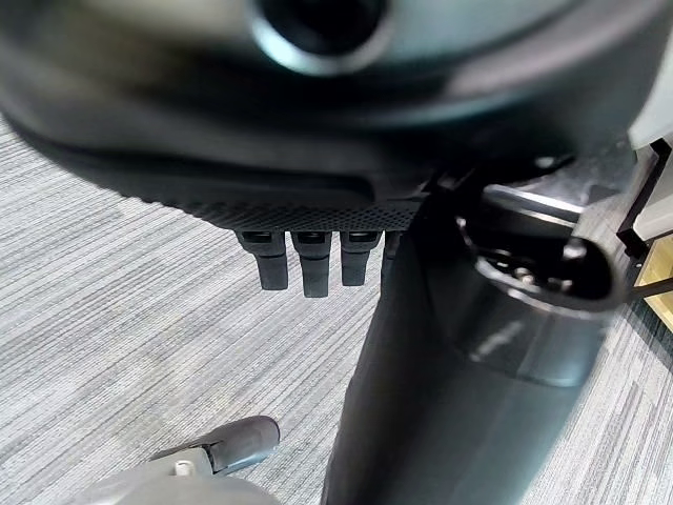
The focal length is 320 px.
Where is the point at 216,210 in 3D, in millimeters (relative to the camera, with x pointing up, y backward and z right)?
(13, -79, -34)

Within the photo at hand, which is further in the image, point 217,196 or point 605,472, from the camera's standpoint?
point 605,472

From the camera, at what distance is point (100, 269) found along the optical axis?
51.5 centimetres

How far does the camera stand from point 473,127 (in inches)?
2.02

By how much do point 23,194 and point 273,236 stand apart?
0.642 meters

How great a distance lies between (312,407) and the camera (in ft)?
1.827

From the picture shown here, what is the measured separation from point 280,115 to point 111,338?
1.953 ft

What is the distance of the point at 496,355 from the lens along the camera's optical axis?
5.1 centimetres

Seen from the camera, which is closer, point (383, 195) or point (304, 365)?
point (383, 195)

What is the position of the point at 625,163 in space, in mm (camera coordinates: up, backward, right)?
(19, -58, 50)

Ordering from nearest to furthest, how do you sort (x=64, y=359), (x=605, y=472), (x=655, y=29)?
(x=655, y=29), (x=64, y=359), (x=605, y=472)

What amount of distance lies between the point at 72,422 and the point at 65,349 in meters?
0.105

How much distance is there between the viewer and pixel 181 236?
0.567 m

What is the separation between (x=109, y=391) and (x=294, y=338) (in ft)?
0.939

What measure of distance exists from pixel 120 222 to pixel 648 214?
1303 mm

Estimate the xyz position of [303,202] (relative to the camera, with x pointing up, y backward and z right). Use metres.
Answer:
(0.014, -0.071, -0.011)

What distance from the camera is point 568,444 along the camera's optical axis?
0.734 metres

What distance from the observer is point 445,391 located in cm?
5.6

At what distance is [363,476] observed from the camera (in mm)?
73

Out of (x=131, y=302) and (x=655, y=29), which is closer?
(x=655, y=29)

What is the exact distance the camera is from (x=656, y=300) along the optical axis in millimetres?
911

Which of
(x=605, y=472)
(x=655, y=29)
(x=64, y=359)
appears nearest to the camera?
(x=655, y=29)

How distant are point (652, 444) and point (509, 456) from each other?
1.209 m
